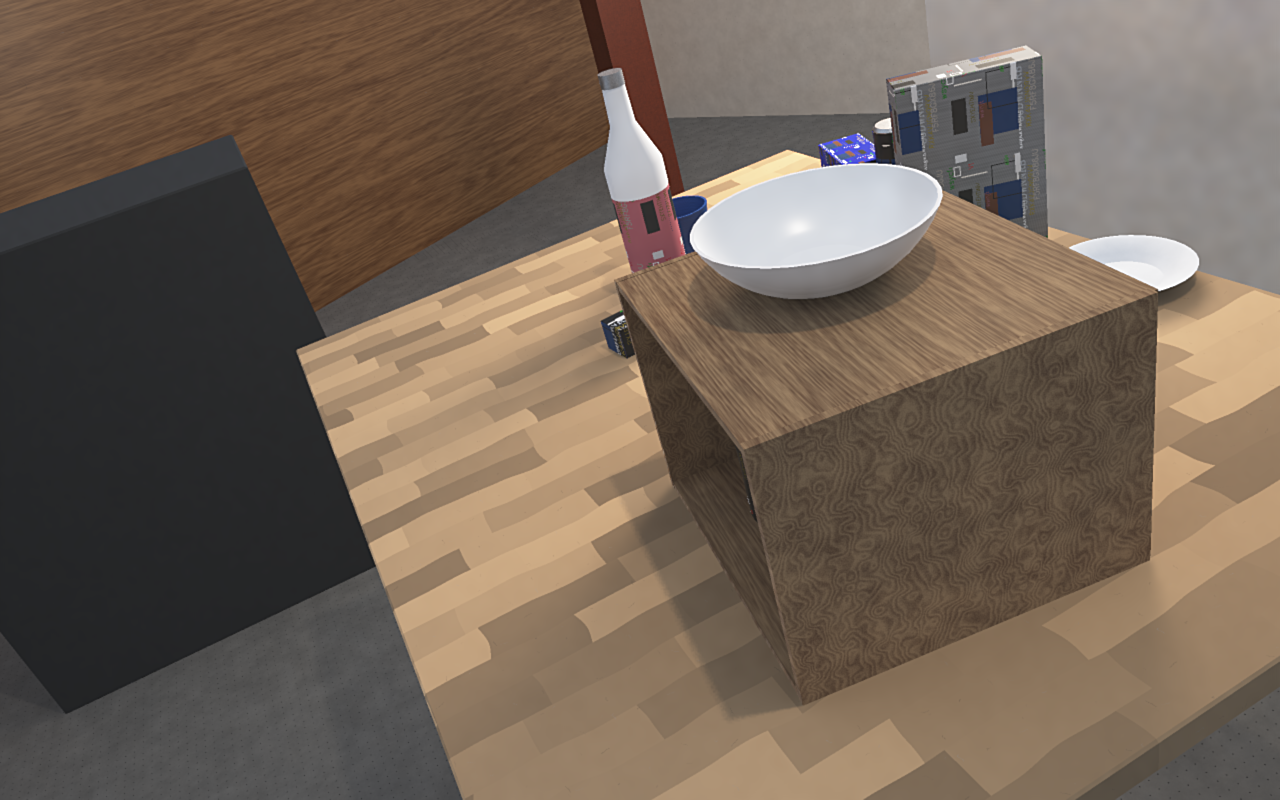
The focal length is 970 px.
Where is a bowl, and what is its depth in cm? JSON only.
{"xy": [818, 229], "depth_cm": 78.8}
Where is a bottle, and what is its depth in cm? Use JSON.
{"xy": [637, 183], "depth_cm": 120.3}
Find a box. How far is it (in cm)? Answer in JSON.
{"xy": [978, 132], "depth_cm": 109.7}
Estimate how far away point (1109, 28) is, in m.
1.403
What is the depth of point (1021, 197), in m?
1.135
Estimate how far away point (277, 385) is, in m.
2.067
